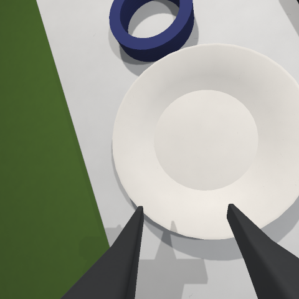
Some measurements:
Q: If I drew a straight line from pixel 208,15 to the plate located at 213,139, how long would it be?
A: 159 millimeters.
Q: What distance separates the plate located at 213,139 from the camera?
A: 192 millimeters.
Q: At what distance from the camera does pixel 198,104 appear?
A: 203 millimeters.
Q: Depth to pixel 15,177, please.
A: 1404 millimeters.
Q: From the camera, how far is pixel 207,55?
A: 191 millimeters.
